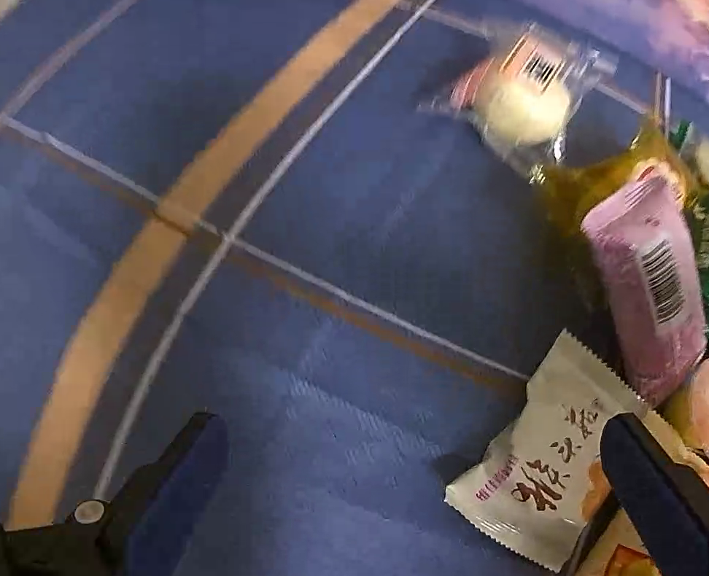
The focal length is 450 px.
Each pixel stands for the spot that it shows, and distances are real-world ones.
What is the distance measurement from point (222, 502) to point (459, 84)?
226 mm

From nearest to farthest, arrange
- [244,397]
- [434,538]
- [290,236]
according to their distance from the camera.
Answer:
[434,538]
[244,397]
[290,236]

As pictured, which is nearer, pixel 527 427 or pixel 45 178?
pixel 527 427

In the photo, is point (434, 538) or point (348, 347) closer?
point (434, 538)

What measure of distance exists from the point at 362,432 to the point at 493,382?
0.198ft

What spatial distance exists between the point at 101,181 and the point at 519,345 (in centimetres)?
23.6

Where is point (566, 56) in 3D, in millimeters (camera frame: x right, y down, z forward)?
(110, -127, 199)

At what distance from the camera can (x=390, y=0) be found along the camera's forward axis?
0.289 metres

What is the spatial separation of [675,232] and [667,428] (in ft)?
0.276

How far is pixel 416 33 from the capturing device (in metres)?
0.272

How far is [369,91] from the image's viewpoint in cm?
24.7

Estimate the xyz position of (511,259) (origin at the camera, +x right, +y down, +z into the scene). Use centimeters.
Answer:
(7.6, -1.4, 20.7)

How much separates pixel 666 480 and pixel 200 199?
22.0 centimetres

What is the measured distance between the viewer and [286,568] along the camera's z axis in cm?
15.2

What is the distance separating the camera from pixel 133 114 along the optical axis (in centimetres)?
23.9

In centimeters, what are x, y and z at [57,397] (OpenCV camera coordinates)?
(-14.3, 5.0, 17.4)

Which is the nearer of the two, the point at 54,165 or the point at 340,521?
the point at 340,521

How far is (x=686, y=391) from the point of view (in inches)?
5.82

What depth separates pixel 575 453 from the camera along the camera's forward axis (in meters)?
0.154

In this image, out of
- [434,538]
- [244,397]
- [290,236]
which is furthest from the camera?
[290,236]

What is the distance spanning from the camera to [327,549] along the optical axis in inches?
6.14

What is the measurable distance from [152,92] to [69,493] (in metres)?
0.231

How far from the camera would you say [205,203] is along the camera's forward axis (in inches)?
8.44
